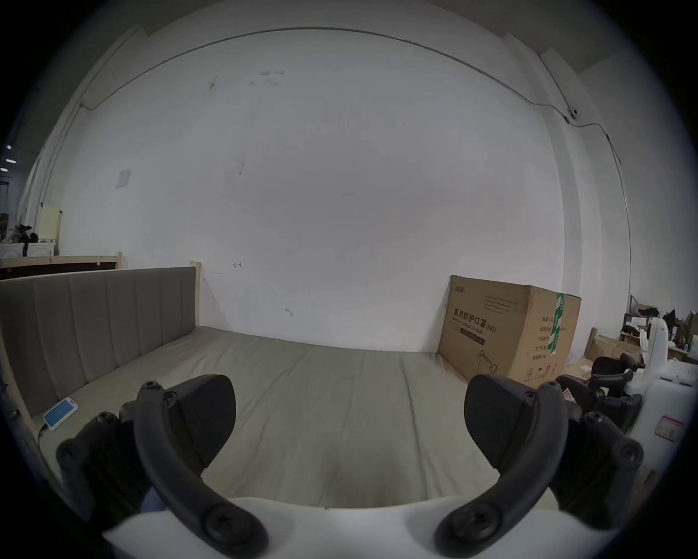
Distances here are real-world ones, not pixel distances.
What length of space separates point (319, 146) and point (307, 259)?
669mm

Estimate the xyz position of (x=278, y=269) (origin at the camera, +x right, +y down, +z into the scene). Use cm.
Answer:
(-38.7, -6.2, 108.1)

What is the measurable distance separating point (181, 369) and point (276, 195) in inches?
38.26

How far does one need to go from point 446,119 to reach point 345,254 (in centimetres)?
121.0

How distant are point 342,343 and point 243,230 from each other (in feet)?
2.791

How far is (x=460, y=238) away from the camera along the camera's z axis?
114.5cm

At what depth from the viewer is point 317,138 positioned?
103.0 cm

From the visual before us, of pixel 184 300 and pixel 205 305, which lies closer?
pixel 184 300

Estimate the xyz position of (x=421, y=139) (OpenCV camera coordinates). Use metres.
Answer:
(0.457, -0.897, 1.069)

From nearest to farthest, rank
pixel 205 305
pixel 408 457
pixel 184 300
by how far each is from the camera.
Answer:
1. pixel 408 457
2. pixel 184 300
3. pixel 205 305

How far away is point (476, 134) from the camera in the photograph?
3.532ft

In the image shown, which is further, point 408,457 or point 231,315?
point 231,315

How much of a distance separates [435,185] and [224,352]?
1460 millimetres

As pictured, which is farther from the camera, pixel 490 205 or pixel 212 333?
pixel 490 205

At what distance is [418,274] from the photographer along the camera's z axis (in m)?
1.147

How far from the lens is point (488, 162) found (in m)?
1.103

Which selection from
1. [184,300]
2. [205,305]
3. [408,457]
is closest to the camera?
[408,457]

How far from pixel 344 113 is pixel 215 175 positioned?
889 mm

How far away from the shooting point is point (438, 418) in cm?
55.0

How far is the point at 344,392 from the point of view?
26.97 inches

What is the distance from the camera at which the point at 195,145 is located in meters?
0.955

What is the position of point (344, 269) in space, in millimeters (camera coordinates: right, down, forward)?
(-27, -58, 1110)

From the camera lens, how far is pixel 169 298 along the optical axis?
29.54 inches
